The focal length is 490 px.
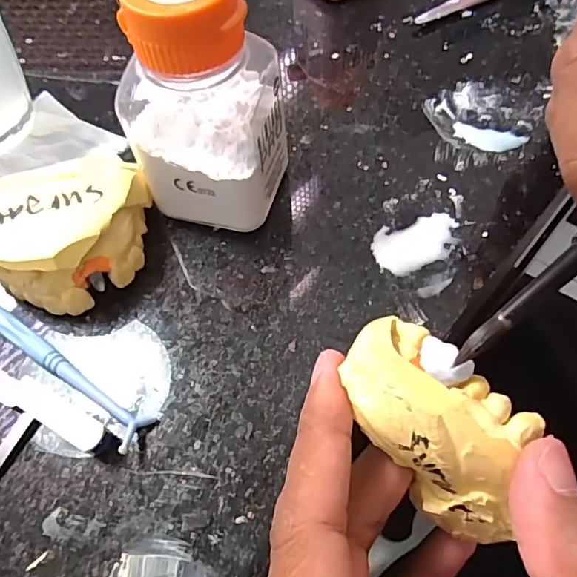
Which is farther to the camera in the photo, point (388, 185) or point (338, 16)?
point (338, 16)

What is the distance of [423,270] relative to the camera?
16.3 centimetres

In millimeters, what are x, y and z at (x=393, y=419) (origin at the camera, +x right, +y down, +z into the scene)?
(24, 30, 112)

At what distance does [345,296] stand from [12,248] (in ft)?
0.33

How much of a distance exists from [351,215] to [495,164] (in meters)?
0.06

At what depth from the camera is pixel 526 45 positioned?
0.731 feet

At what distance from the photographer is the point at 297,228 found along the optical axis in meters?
0.17

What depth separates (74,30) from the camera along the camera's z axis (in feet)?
1.15

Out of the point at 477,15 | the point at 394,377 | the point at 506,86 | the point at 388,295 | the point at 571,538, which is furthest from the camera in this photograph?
the point at 477,15

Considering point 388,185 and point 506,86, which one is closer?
point 388,185

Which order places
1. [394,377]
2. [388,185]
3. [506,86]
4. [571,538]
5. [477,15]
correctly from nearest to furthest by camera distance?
[571,538]
[394,377]
[388,185]
[506,86]
[477,15]

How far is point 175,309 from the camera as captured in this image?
0.527ft

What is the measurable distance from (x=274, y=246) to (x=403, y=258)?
4.4 centimetres

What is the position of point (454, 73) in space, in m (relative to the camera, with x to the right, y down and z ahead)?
(0.071, -0.092, 0.217)

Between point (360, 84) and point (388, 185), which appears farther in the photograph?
point (360, 84)

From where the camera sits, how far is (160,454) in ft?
0.44

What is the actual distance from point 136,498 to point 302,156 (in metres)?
0.13

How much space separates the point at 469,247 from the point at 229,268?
0.08 meters

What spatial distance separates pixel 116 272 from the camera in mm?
159

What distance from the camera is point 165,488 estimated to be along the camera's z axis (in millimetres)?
130

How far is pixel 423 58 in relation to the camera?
22.3 centimetres

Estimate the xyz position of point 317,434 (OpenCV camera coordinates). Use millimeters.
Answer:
(7, 34, 113)
